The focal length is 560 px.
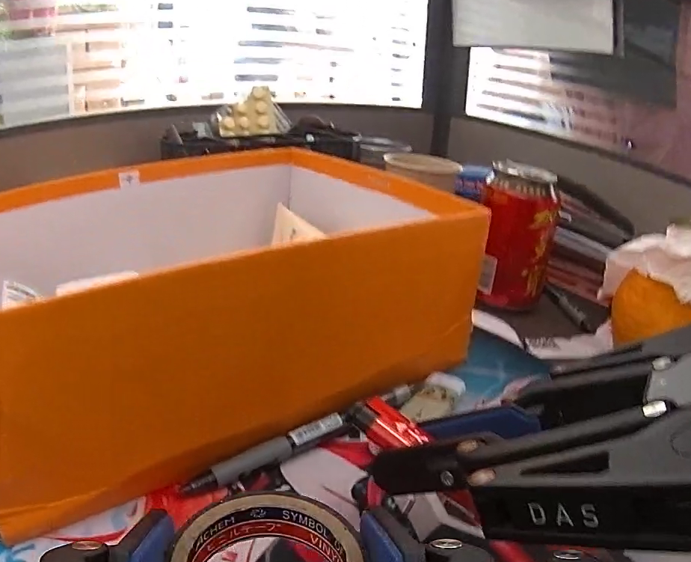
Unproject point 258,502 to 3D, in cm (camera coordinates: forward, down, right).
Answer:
(14.2, 6.0, -2.3)

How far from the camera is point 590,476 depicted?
118mm

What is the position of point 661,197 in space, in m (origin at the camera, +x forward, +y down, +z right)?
(0.551, -0.108, 0.354)

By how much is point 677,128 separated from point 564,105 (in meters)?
0.151

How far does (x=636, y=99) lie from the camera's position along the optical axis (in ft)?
1.816

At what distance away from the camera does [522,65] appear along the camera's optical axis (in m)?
0.665

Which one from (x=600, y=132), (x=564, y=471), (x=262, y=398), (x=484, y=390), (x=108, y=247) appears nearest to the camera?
(x=564, y=471)

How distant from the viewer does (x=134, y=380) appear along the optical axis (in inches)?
7.67

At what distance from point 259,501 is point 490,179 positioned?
1.160ft

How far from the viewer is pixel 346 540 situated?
132 mm

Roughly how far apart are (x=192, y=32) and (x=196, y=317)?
436mm

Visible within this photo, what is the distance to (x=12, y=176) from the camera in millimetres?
447

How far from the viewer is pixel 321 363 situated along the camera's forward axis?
259 millimetres

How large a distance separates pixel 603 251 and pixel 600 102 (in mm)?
204

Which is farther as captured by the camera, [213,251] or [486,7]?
[486,7]

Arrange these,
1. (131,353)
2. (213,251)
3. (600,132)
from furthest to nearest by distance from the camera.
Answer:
(600,132) → (213,251) → (131,353)

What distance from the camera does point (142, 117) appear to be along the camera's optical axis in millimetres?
518

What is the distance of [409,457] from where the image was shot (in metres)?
0.190

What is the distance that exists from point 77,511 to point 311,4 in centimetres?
59.1

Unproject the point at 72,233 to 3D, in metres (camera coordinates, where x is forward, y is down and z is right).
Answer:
(0.344, -0.037, -0.181)

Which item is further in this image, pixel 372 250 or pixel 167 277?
pixel 372 250

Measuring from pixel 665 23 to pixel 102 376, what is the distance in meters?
0.634

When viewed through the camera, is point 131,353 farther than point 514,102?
No
